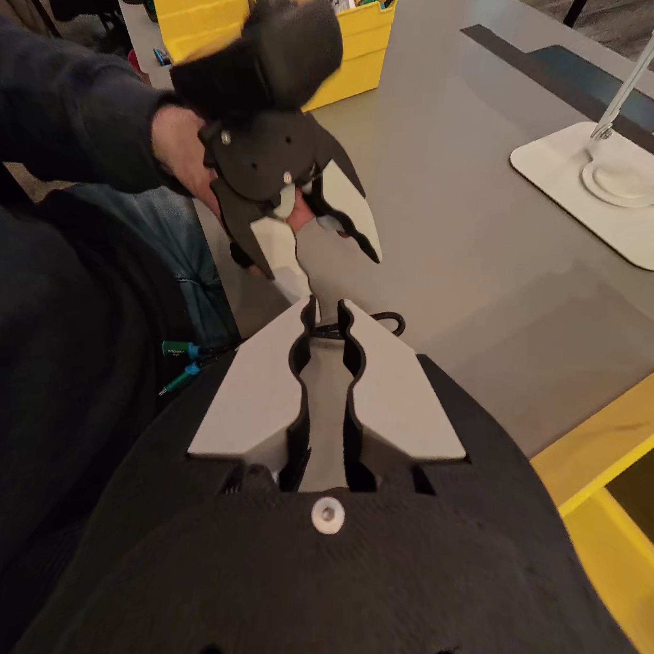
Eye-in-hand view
Q: Quick one: how much further out is point <131, 345> than point <306, 429> in inches? Number only.
A: 6.3
Q: Which one's further back, point <462, 212> or point <229, 379>?
A: point <462, 212>
Q: I want to know how far point <191, 123> is from the camera. Use inches. Number only.
A: 7.6
Q: How much distance separates the camera from point <569, 494> in inches? Number only.
A: 5.2
Q: Determine whether point <224, 221> is positioned at a distance of less than 10 in from the camera. (yes/no)
A: yes
